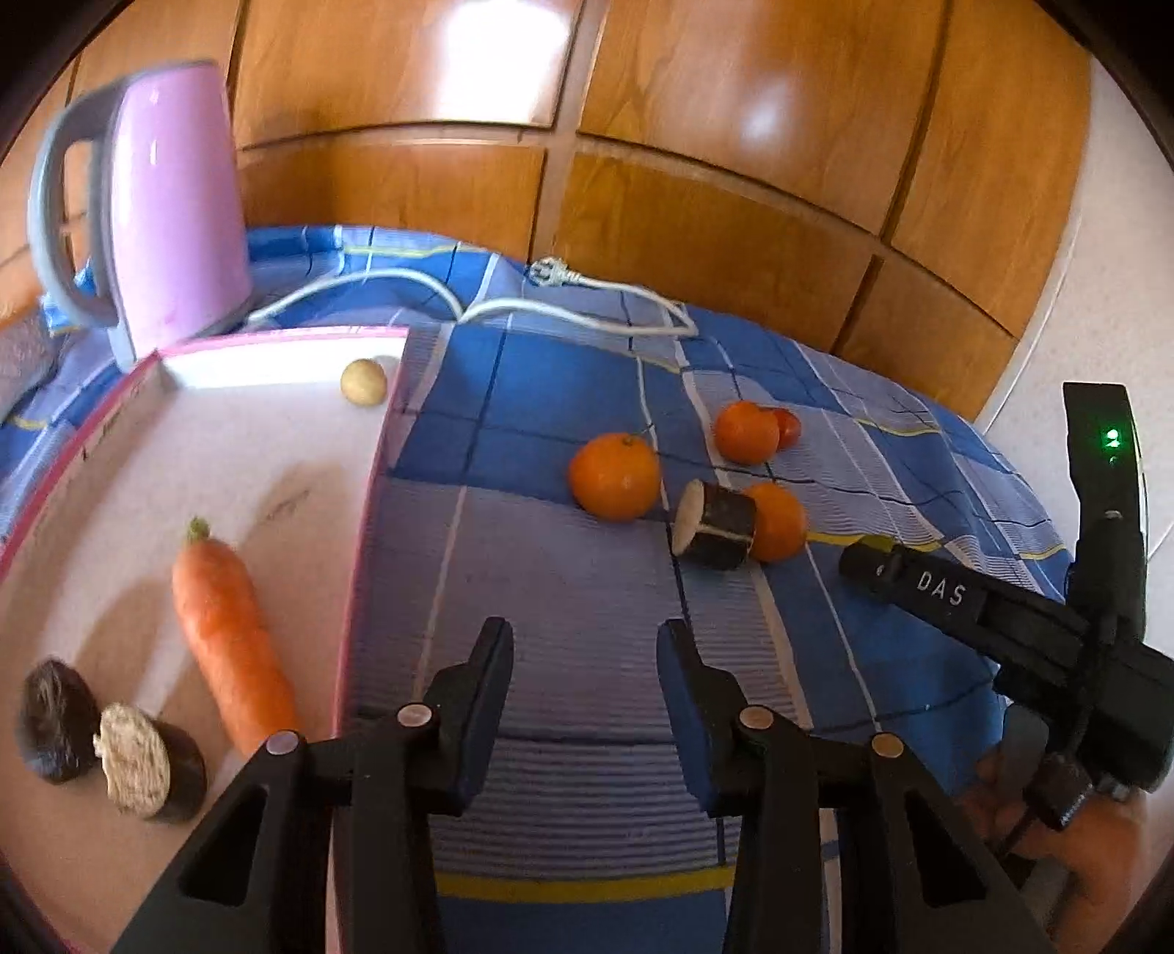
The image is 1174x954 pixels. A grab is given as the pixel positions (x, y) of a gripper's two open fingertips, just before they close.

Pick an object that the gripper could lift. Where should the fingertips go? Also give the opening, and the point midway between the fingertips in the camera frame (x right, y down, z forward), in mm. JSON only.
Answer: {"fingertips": [[631, 521], [770, 550]], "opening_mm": 68, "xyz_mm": [53, 11, 192]}

